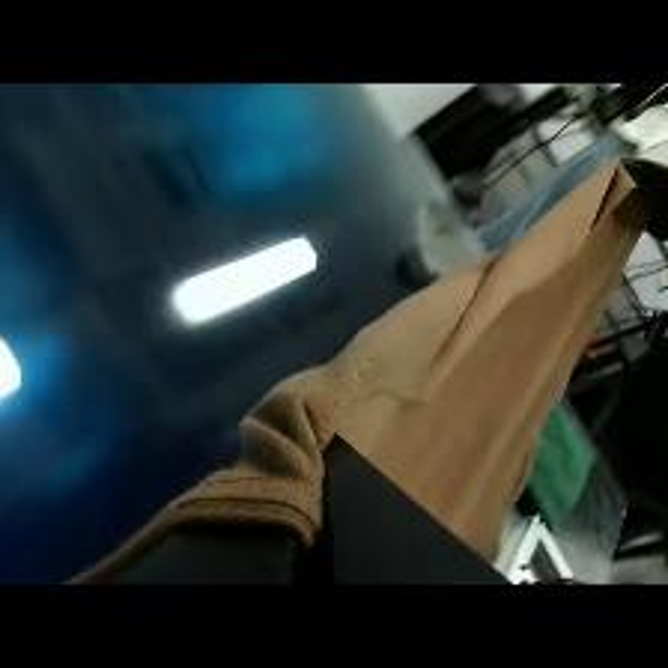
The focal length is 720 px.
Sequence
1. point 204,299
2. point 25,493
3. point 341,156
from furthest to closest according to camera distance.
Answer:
1. point 341,156
2. point 204,299
3. point 25,493

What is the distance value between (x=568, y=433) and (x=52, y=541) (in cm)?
75.9

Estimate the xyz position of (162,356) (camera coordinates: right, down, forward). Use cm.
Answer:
(-12.4, 0.9, 59.5)

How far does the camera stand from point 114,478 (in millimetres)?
517

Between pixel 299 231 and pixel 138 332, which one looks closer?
pixel 138 332

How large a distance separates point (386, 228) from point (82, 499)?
591 mm

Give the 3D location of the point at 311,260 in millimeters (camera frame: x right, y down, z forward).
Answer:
(0, -95, 803)

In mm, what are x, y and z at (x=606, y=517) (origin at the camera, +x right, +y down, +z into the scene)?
(467, 272, 1132)

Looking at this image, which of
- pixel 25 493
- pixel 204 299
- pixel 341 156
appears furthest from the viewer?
pixel 341 156

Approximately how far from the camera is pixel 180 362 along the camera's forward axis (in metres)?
0.607

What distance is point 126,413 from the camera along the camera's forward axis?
0.547 m

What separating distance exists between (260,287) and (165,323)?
5.48 inches

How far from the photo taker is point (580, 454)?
1020 mm

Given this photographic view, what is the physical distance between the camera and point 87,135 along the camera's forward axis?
24.72 inches

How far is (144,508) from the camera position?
1.723 ft

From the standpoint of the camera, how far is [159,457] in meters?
0.553

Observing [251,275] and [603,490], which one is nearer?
[251,275]

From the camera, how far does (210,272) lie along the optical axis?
67.8 cm

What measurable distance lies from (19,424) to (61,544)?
3.33 inches

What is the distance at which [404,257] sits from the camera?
3.161 ft

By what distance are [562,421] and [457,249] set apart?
0.979ft

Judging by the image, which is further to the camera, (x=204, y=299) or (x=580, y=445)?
(x=580, y=445)

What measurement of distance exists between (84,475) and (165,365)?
0.408 ft
